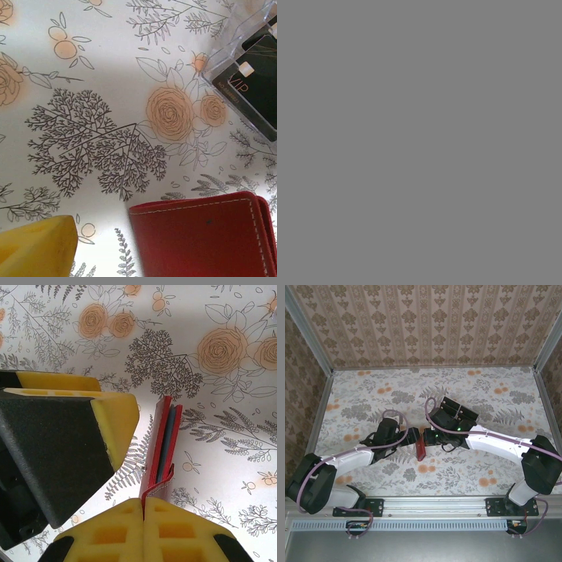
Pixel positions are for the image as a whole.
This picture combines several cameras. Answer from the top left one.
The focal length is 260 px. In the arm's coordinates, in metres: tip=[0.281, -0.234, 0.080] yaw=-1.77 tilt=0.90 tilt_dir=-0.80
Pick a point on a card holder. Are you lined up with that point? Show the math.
Card holder: at (204, 243)
Going straight down, the gripper lands at: (110, 216)
Offset right in the picture ≈ 0.027 m
Offset up in the picture ≈ -0.011 m
Picture right, in the arm's axes = (cos(yaw), sin(yaw)) = (cos(-1.77), sin(-1.77)) = (-0.198, -0.980)
Picture up, in the arm's axes = (-sin(yaw), cos(yaw)) = (0.980, -0.198)
Move = offset right × picture right + offset up × picture up = 0.027 × (-0.198, -0.980) + (-0.011) × (0.980, -0.198) = (-0.016, -0.024) m
Goal = tip + move = (0.281, -0.234) + (-0.016, -0.024) = (0.265, -0.258) m
Length of the move = √((-0.016)² + (-0.024)²) = 0.029 m
Lined up (within 0.02 m)? 0.029 ≥ 0.02, so no
